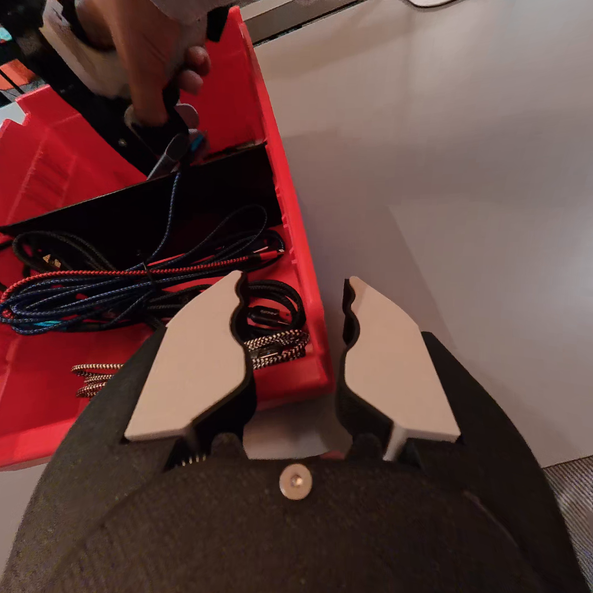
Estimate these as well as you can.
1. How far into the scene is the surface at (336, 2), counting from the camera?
~0.422m
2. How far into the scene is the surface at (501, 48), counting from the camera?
~0.282m
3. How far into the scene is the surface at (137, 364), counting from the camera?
~0.080m
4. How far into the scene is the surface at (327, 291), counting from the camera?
~0.204m
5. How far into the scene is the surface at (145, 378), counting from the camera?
~0.076m
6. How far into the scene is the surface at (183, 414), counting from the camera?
~0.066m
